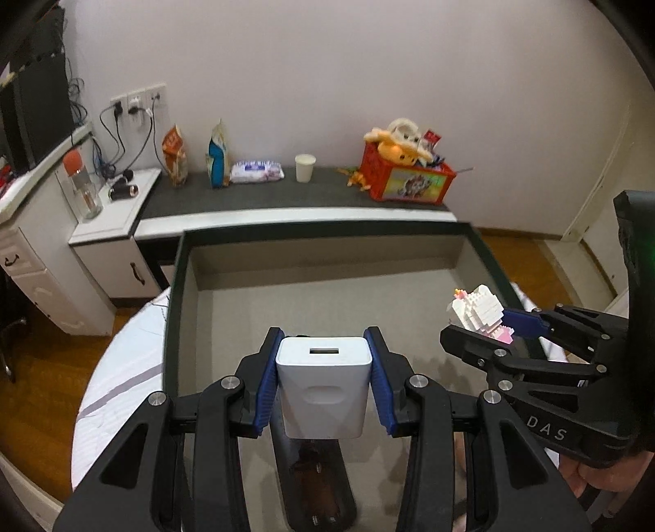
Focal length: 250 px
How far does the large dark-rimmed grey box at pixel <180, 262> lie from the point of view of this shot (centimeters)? 16.2
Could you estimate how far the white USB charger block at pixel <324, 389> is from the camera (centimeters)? 9.6
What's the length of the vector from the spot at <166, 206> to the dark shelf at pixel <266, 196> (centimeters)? 35.9
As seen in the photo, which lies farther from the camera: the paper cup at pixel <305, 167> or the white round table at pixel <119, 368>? paper cup
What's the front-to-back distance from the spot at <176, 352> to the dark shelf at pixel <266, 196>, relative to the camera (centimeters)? 68.0
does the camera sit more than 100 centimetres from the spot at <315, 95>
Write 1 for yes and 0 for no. 0
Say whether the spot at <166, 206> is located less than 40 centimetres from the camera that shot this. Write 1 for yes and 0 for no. 0
